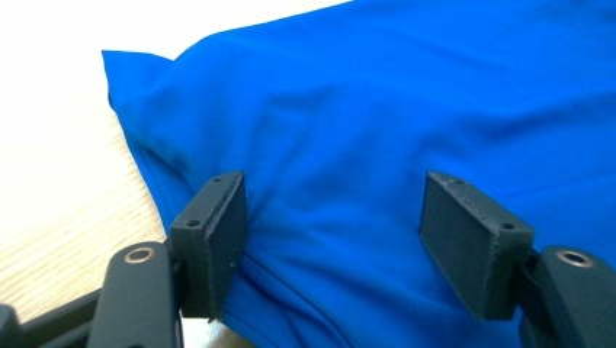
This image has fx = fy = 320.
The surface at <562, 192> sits ten centimetres from the camera.
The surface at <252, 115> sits twelve centimetres from the camera.
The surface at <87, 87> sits fourteen centimetres from the camera.
